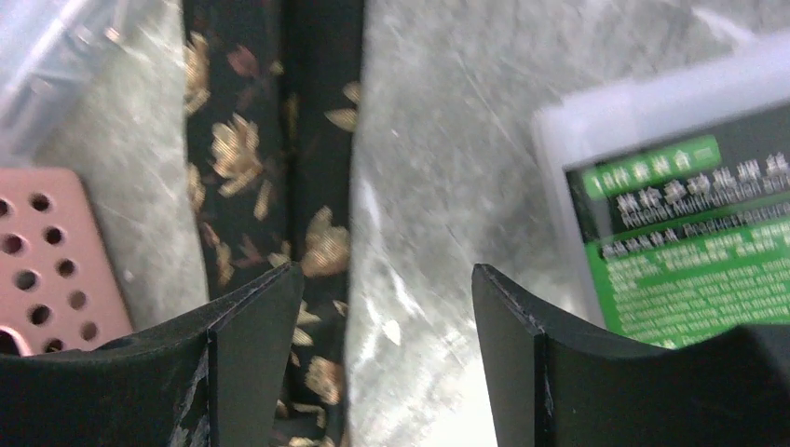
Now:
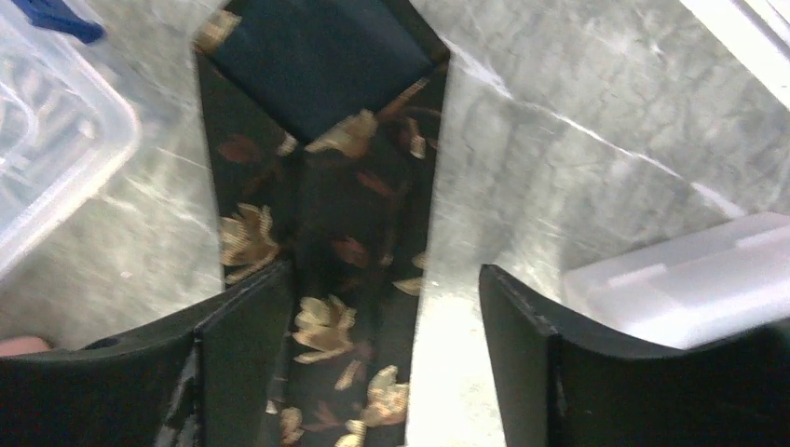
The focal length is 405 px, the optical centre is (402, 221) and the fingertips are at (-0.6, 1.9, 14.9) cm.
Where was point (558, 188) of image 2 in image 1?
[523, 21]
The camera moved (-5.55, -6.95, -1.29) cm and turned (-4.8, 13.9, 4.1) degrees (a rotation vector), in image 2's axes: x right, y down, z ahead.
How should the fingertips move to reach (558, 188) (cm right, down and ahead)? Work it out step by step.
In image 1: (523, 21)
Lens distortion: small
With the camera's turn undone = (523, 21) rotated by (4.8, -13.9, -4.1) degrees = (409, -19)
Shift in y = -19 − 188 = -207 px
Pixels from centre = -19 − 221 = -240 px
Depth = (focal length × move down − pixels from centre × move ahead) / shift = (405 × (-6.95) − (-240) × (-1.29)) / (-207) = (-2814.75 − 309.6) / (-207) = -3124.35 / (-207) = 15.1 cm
Right of the camera = (x − centre x) × depth / focal length = (558 − 402) × 15.1 / 405 = 5.8 cm
Down from the camera = (y − centre y) × depth / focal length = (188 − 221) × 15.1 / 405 = -1.2 cm
Offset = (right, down, depth) − fingertips = (5.8, -1.2, 15.1) − (-0.6, 1.9, 14.9) = (6.4, -3.1, 0.2) cm
Between the fingers? no
